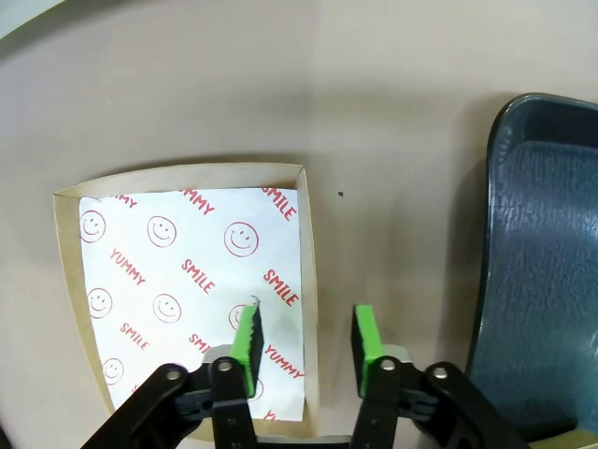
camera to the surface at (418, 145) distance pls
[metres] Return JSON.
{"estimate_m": 0.149}
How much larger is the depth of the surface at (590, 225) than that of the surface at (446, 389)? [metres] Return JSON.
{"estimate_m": 0.054}
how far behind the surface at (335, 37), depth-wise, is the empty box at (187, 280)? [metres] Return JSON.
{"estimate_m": 0.030}
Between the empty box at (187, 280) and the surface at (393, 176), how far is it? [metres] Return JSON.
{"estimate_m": 0.118}
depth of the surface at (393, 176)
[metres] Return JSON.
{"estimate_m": 0.153}
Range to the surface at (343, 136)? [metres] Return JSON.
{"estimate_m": 0.152}
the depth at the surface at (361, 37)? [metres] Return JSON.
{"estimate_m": 0.141}
